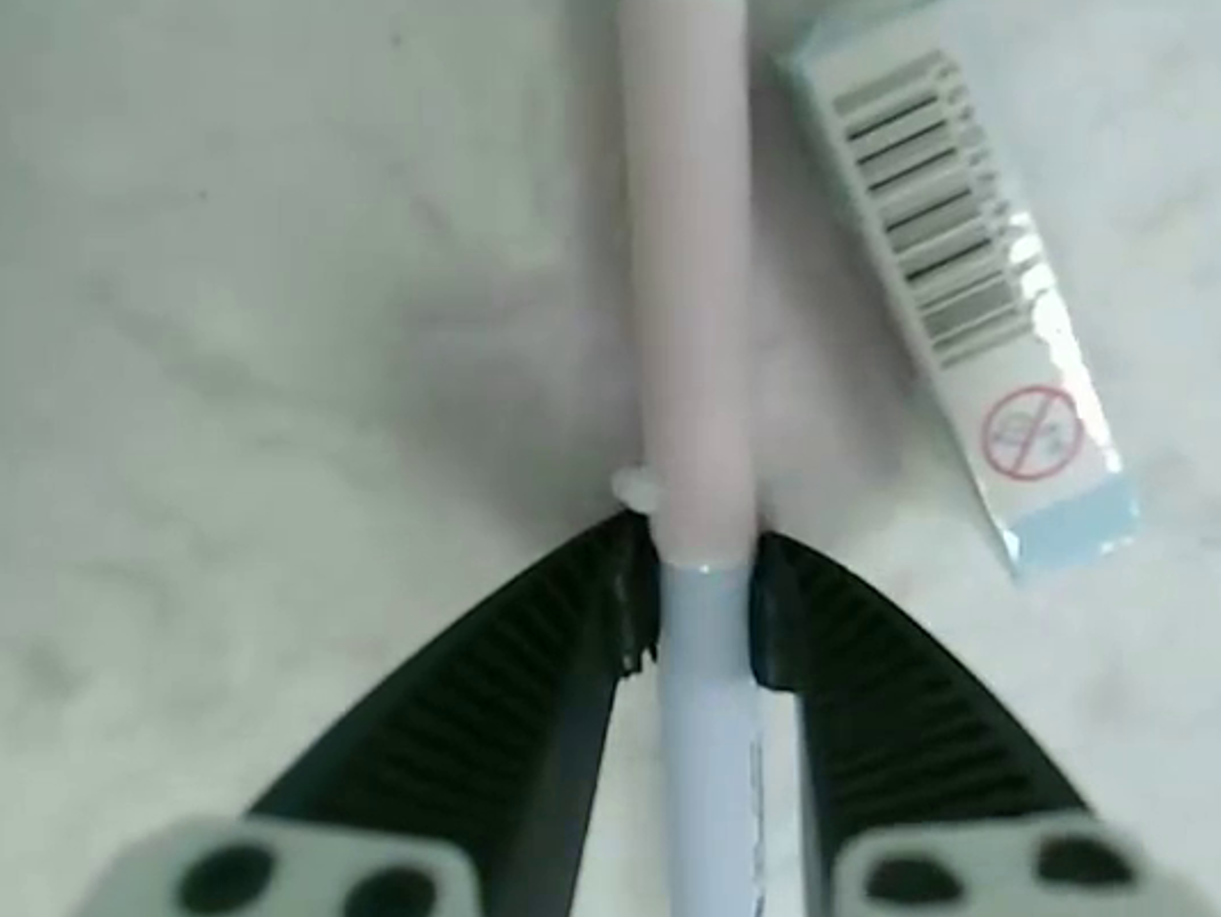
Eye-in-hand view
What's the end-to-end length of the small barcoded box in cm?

I'd say 6.1 cm.

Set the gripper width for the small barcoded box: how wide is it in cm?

Just about 1.5 cm.

